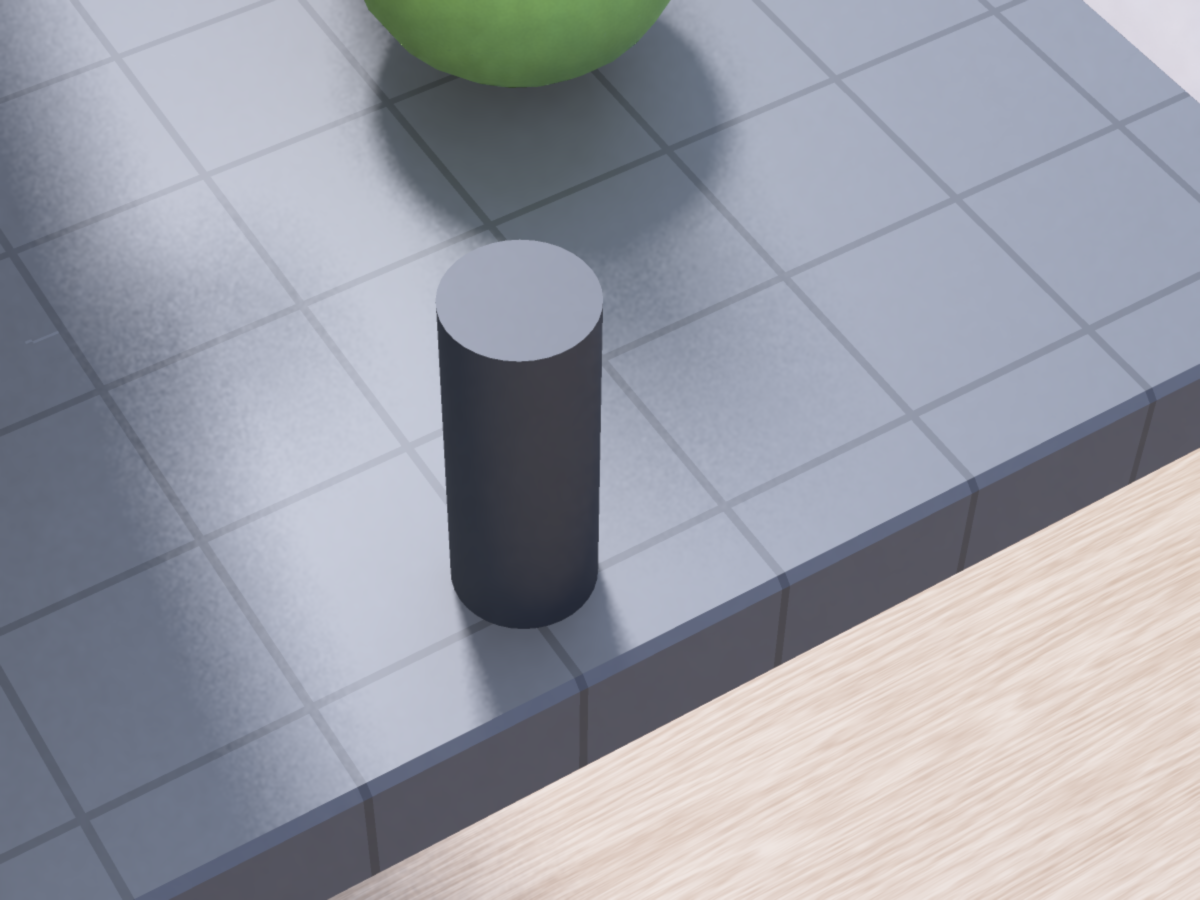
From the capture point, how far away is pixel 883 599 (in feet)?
1.665

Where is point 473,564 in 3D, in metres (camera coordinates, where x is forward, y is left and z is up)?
(0.463, 0.023, -0.021)

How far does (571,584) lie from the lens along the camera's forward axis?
0.468m

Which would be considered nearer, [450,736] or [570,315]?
[570,315]

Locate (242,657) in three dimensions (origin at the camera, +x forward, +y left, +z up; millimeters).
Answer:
(468, 66, -38)

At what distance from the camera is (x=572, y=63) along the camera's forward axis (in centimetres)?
54.2

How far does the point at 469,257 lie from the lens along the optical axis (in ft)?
1.415

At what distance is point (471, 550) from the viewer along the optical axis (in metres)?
0.460

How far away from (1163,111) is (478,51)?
15.5 cm

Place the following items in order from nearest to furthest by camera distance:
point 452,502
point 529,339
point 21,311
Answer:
point 529,339 < point 452,502 < point 21,311

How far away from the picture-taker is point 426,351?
51.8 cm

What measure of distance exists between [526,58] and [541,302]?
4.99 inches

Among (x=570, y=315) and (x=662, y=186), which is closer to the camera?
(x=570, y=315)

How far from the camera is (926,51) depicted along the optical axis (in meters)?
0.579

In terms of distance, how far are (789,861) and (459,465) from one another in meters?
0.839

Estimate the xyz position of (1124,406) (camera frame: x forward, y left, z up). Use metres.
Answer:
(0.511, -0.106, 0.009)

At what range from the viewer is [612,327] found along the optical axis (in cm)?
52.3

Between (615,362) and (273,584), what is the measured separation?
0.284ft

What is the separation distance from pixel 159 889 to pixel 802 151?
0.726 ft

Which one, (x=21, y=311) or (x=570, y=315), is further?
(x=21, y=311)

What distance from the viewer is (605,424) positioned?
506 millimetres

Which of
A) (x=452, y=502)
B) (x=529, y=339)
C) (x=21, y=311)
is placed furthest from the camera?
(x=21, y=311)

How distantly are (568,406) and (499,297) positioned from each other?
0.86 inches
